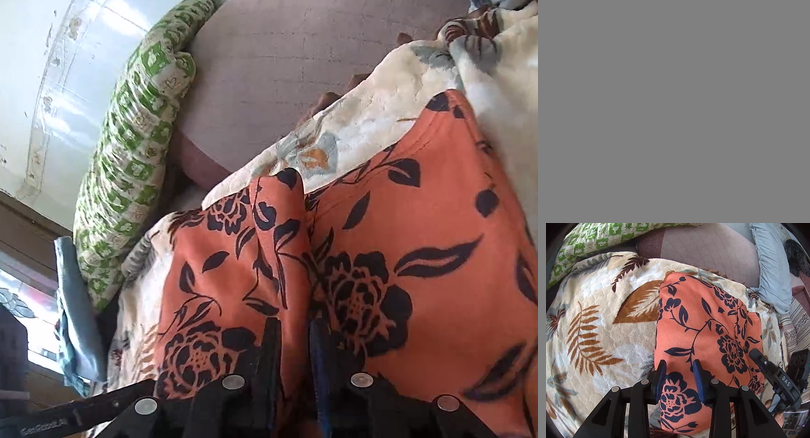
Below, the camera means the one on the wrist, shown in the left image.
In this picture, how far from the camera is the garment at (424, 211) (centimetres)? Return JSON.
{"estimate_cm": 12.3}
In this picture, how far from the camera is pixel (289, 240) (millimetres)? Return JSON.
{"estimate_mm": 129}
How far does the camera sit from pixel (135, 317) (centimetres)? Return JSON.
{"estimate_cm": 45.5}
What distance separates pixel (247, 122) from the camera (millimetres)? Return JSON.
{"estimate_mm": 406}
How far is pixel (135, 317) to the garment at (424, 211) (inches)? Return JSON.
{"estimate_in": 19.3}
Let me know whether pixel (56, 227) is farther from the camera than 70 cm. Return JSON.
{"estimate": true}
